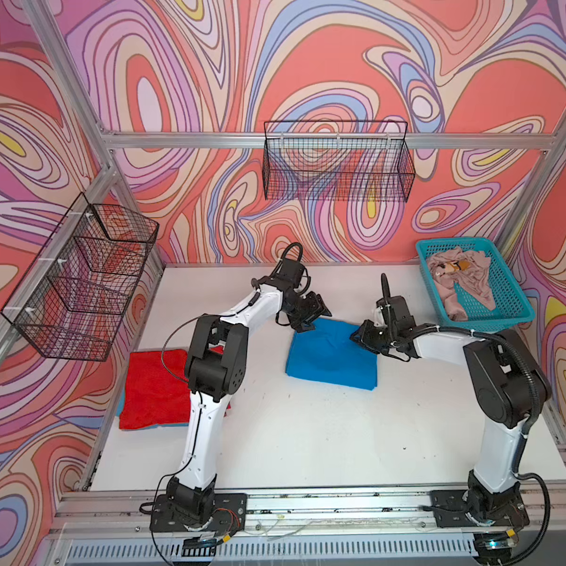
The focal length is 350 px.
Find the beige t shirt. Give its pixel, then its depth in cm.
(470, 270), 116.8 cm
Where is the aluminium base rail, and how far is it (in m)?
(281, 528), 0.738 m
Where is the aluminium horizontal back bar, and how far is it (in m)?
(111, 141), 0.907 m
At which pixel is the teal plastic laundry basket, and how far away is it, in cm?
(472, 284), 117.5 cm
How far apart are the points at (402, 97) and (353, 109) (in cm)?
12.5
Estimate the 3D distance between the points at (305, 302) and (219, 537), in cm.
55.1
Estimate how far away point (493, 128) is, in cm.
93.3
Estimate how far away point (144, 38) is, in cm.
77.3
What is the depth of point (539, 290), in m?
1.023
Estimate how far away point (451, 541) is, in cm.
71.8
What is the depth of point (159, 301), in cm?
115.1
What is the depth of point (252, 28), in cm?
77.2
